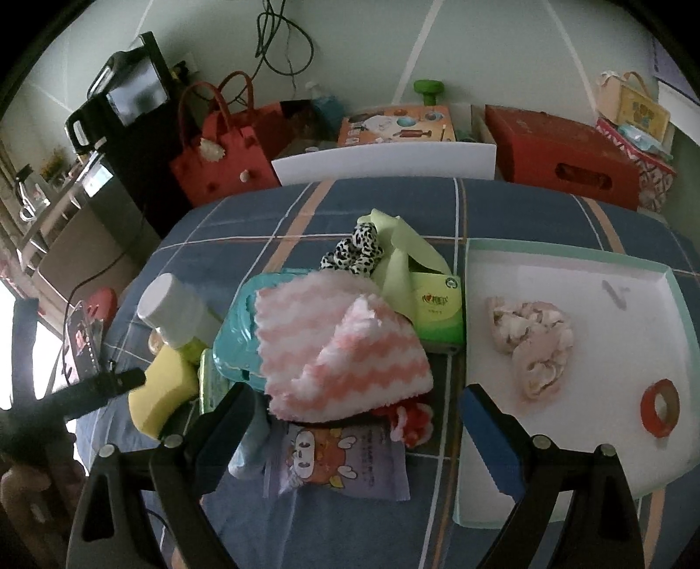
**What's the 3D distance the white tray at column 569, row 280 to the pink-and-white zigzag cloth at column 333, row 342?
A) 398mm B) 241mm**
B)

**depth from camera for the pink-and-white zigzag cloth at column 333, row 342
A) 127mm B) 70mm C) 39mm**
A)

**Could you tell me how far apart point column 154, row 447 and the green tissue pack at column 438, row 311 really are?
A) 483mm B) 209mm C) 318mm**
C)

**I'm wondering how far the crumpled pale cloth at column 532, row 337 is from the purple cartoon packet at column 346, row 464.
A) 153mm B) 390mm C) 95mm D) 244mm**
A)

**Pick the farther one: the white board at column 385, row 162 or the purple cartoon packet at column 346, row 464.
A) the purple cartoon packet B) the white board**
B)

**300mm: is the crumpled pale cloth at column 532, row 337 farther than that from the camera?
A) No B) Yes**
A)

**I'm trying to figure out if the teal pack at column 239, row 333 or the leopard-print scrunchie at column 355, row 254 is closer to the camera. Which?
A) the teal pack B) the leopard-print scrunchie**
A)

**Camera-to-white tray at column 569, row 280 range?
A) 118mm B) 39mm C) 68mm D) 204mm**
D)

